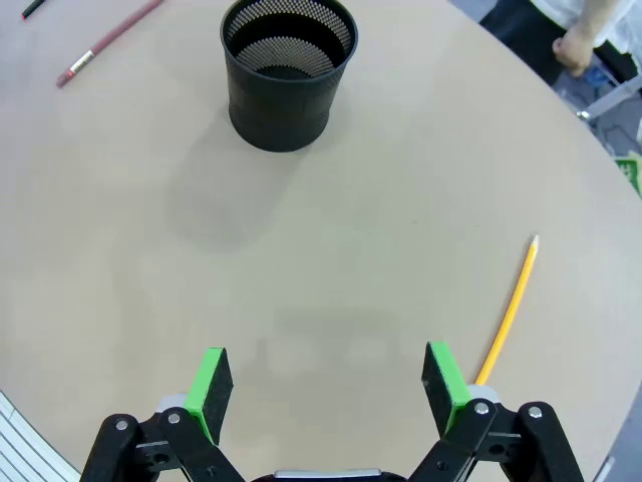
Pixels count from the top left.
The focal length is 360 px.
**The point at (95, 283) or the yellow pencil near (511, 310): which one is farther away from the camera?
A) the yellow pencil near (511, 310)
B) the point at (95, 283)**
A

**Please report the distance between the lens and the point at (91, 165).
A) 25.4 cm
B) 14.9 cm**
A

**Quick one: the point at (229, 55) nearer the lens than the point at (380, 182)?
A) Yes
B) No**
A

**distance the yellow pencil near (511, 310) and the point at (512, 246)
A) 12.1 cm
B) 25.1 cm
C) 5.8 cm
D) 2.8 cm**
C

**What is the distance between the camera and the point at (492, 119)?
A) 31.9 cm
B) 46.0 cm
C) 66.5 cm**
A

